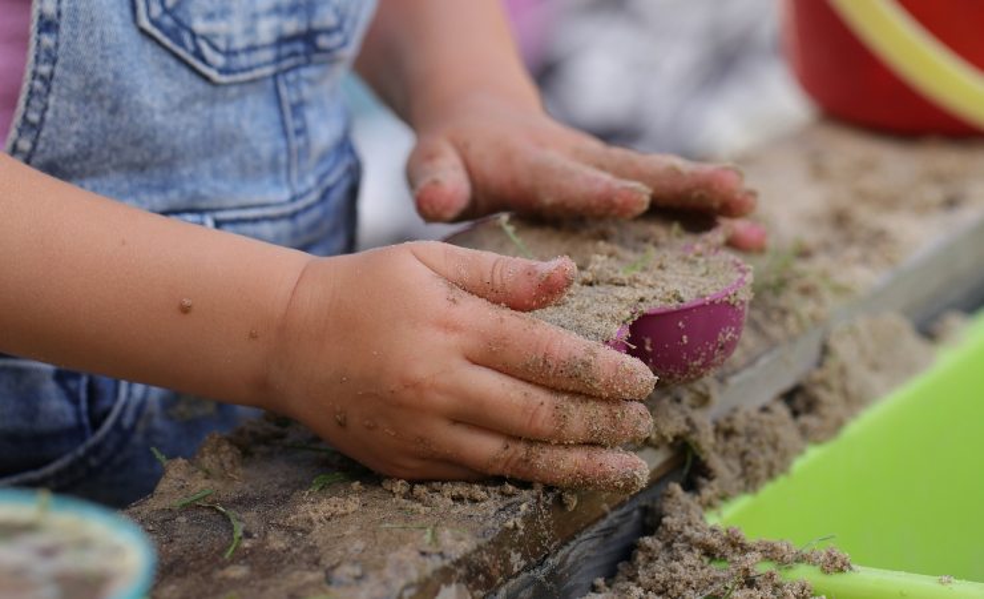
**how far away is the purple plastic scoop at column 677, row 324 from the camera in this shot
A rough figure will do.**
Around 529 mm

